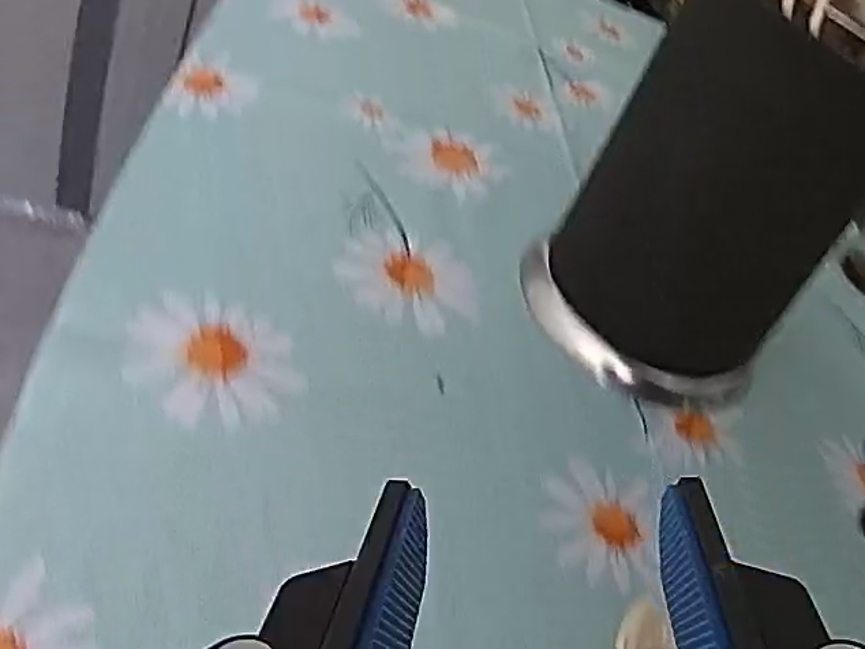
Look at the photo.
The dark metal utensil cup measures 9.9 centimetres across.
